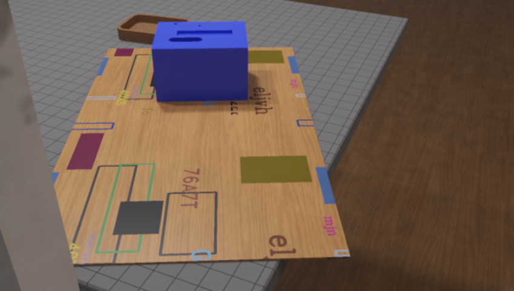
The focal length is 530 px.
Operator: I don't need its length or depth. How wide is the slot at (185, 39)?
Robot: about 1.5cm
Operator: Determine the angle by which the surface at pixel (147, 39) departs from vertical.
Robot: about 0 deg
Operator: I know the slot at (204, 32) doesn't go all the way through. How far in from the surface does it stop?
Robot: about 0.4cm
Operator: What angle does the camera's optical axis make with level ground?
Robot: about 33 deg
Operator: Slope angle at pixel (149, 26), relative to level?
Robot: about 1 deg
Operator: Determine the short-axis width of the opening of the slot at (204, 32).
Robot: about 1.6cm
